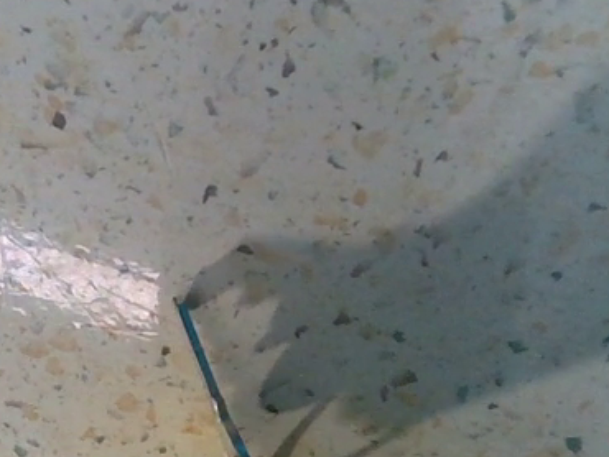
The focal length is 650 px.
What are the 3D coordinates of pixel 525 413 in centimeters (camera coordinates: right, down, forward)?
(3.1, 2.6, 9.2)

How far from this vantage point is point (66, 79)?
0.081m

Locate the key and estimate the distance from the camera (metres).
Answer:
(209,383), 0.092 metres

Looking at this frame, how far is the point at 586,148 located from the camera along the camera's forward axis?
3.21 inches

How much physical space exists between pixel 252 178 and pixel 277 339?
23 mm

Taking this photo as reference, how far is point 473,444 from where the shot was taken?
0.309 feet

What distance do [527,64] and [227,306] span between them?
0.049 meters

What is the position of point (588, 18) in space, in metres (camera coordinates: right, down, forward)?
(0.032, -0.024, 0.077)

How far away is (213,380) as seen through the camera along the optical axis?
0.092m

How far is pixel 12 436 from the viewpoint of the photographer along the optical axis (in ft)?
0.319

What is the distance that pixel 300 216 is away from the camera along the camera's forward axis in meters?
0.085

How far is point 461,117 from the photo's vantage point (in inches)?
3.19

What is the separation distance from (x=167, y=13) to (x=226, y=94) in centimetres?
1.2

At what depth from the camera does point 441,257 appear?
8.6 cm

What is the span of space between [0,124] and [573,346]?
8.2 centimetres
